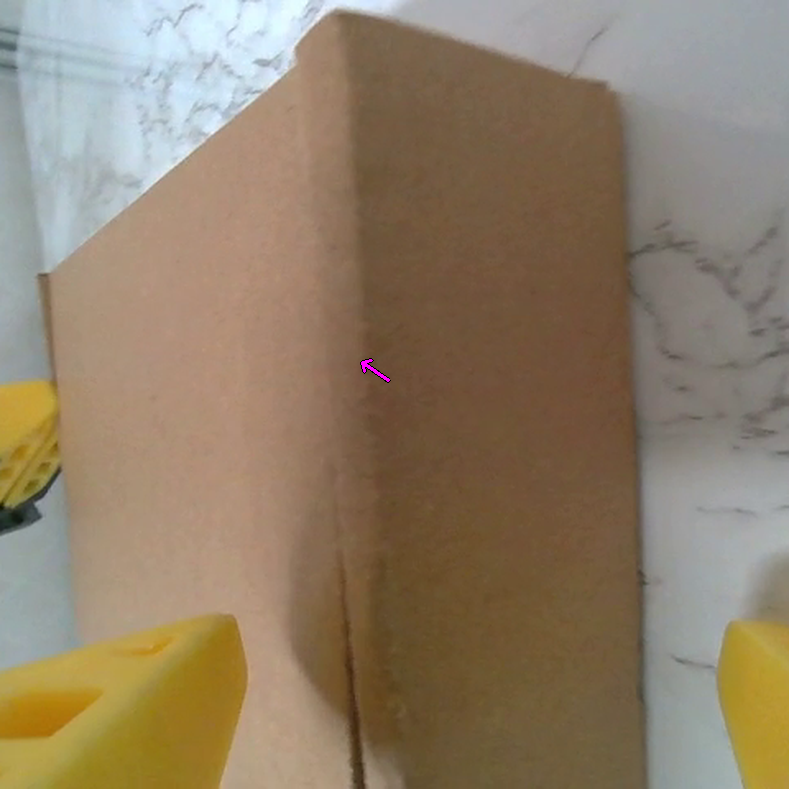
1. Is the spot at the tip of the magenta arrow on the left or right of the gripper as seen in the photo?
left
